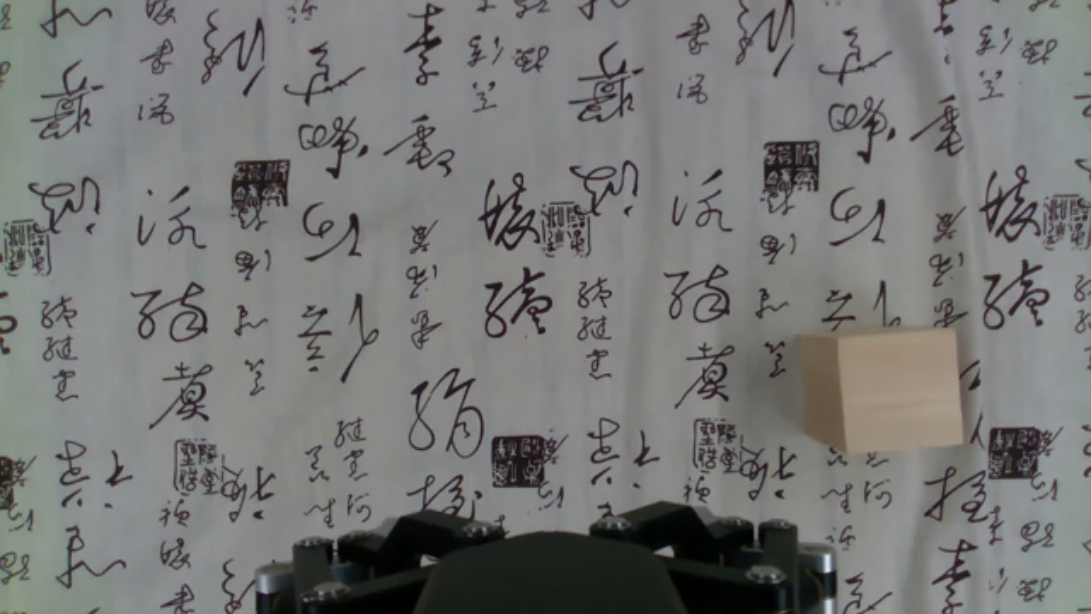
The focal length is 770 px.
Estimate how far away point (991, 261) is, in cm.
44.3
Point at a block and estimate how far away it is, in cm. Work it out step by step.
Pixel: (880, 372)
Endpoints: (876, 328), (886, 450)
Size in the image = √((886 - 876)² + (450 - 328)²) = 122 px
Real size ≈ 6.1 cm
Depth = focal length · real size / size in the image = 770 · 6.1 / 122 = 38.5 cm
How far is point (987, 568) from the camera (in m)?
0.44
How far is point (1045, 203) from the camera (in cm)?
44.2
